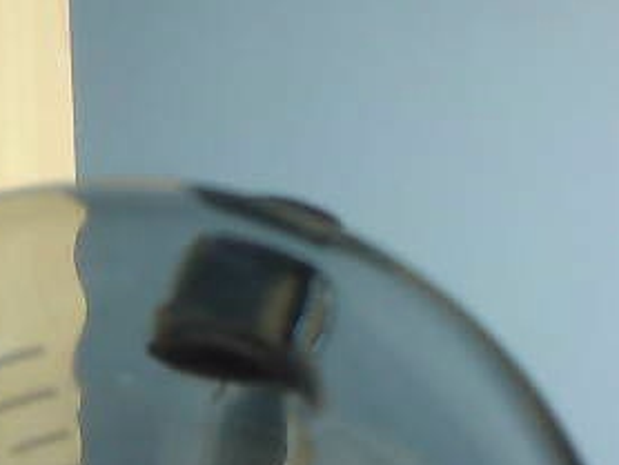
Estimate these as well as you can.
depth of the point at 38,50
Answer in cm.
I'd say 64.4 centimetres.
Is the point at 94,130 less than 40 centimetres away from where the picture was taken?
No
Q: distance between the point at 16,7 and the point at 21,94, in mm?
It's about 59 millimetres.
